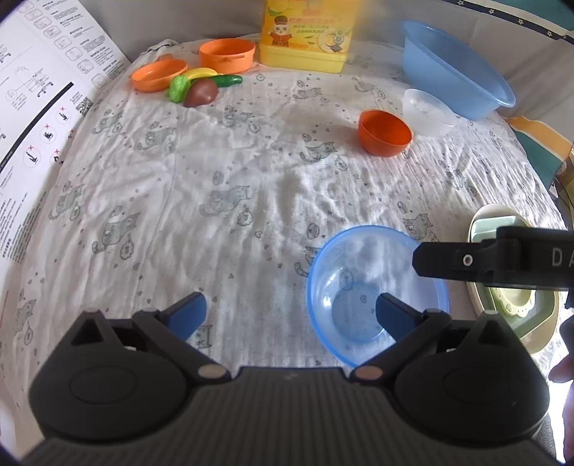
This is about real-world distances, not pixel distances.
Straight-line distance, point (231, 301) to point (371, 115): 26.2cm.
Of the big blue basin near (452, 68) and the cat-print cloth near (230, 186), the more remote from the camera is the big blue basin.
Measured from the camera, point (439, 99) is 38.5cm away.
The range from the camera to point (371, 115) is 29.4cm.
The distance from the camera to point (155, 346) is 7.1cm.
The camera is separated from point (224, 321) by 18.4cm.
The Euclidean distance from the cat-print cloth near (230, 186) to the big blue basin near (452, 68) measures 38.9cm.
